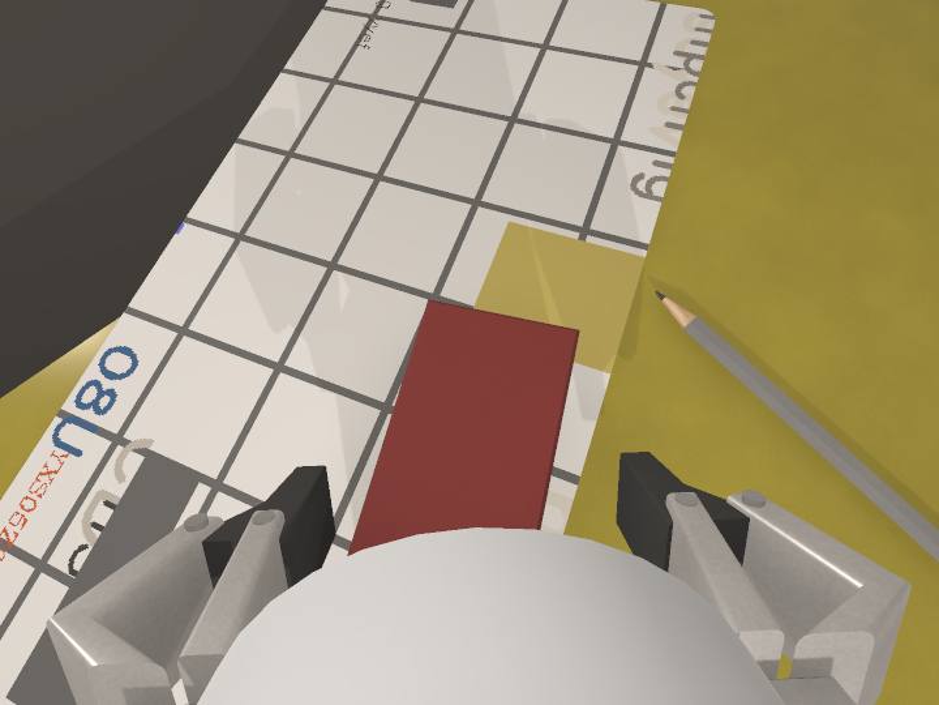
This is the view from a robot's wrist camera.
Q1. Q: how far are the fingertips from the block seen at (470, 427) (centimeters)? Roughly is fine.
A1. 3 cm

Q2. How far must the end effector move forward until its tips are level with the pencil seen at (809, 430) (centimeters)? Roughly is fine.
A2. 2 cm

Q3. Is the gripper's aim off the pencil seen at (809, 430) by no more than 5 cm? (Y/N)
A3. N

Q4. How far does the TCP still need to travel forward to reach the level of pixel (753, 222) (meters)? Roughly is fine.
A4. 0.07 m

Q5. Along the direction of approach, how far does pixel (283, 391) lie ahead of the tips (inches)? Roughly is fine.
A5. 2 in

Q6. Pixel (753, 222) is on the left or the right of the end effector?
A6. Right

